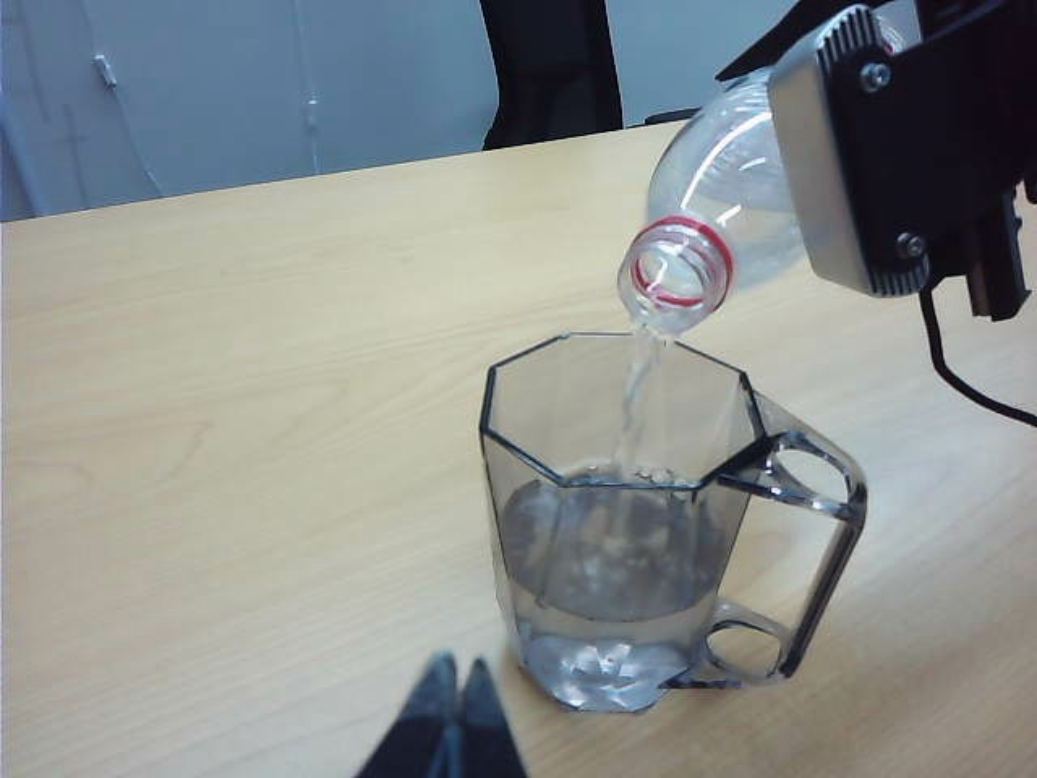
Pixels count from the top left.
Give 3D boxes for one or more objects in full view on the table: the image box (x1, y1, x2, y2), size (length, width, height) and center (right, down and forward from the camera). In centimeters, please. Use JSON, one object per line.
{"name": "clear plastic mug", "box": [480, 334, 867, 712], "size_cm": [18.2, 9.0, 10.2], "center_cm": [7.8, 3.9, 24.6]}

